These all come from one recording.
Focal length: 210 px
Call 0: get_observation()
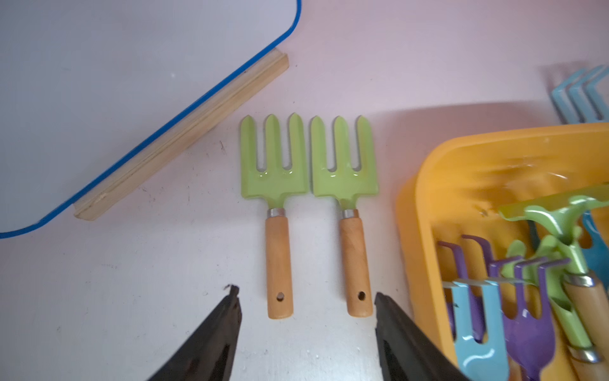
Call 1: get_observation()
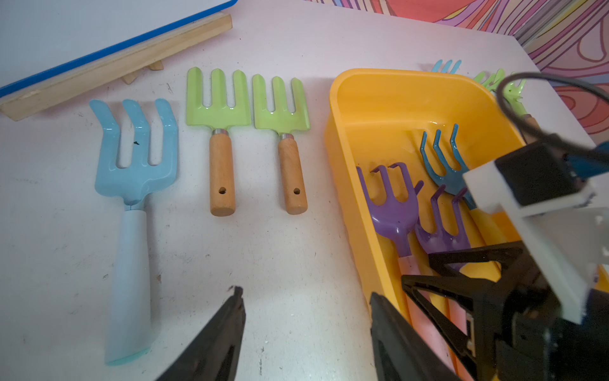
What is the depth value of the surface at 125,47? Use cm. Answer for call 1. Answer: 20.8 cm
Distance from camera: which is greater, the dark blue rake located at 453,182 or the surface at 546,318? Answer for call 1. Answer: The dark blue rake located at 453,182
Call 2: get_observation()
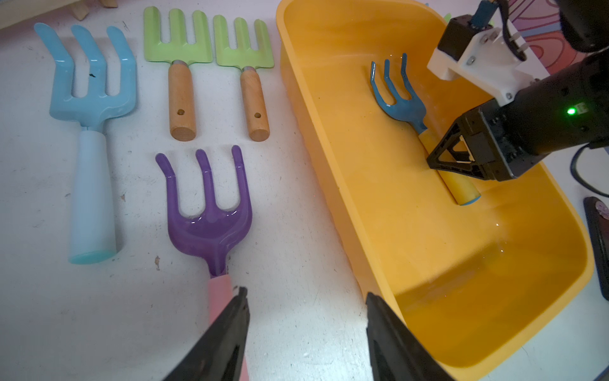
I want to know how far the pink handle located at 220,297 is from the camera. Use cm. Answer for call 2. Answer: 16.5 cm
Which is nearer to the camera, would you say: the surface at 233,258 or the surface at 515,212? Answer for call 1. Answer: The surface at 515,212
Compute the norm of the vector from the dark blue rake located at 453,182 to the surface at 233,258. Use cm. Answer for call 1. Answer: 29.2 cm
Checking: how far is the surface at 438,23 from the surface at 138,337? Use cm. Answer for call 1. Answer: 71.5 cm
